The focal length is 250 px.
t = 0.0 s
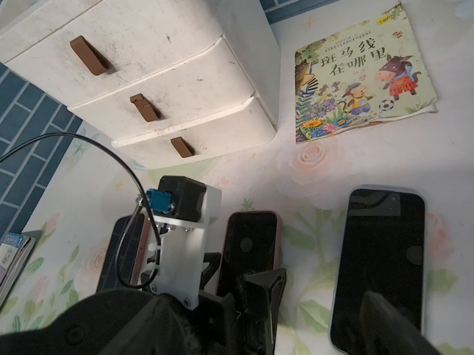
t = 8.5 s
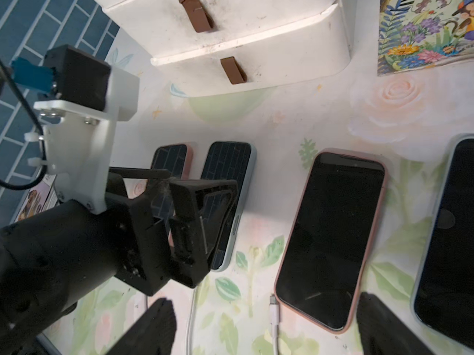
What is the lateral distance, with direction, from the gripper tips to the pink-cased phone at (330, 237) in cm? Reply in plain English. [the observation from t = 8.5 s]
The lateral move that lines the hand up with the pink-cased phone at (330, 237) is 6.7 centimeters to the right.
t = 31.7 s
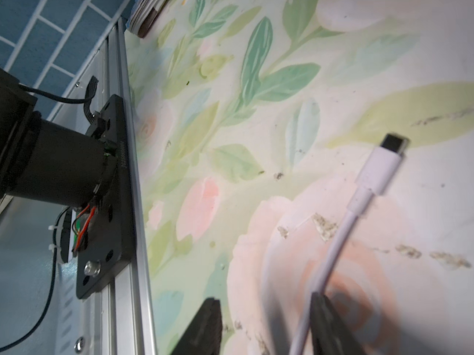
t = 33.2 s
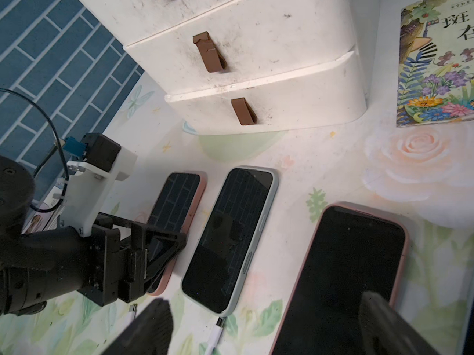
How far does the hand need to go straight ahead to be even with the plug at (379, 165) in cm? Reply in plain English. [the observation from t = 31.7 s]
The approach-axis offset between the TCP and the plug at (379, 165) is 2.9 centimeters.
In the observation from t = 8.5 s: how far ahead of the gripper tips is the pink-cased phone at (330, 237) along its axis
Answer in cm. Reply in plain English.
Counting only the direction the gripper points, the pink-cased phone at (330, 237) is ahead of the jaw tips by 12.1 centimeters.
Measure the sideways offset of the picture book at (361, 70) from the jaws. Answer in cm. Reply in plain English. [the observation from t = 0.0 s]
Laterally, the picture book at (361, 70) lies away from the gripper tips by 14.5 centimeters to the right.
